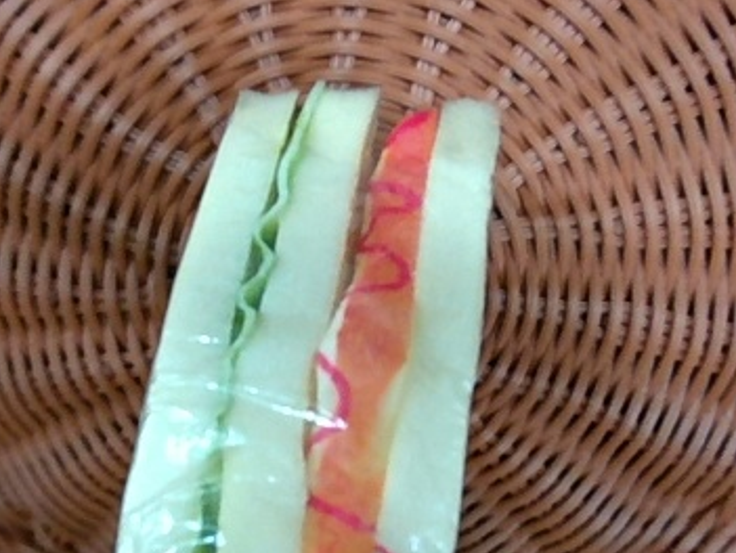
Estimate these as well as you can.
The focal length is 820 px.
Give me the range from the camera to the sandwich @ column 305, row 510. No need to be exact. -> Roughly 11 cm.
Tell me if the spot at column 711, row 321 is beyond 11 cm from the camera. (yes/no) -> Yes.
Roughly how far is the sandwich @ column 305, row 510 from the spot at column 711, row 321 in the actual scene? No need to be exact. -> Roughly 12 cm.
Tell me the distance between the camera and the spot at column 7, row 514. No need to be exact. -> Roughly 20 cm.
